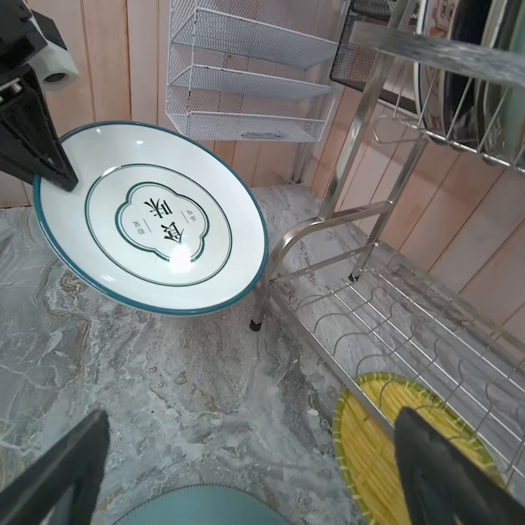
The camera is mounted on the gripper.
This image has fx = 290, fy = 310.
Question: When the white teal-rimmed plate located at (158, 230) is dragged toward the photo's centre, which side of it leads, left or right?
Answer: right

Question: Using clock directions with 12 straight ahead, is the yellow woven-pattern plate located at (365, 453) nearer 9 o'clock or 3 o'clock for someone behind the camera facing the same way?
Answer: 3 o'clock

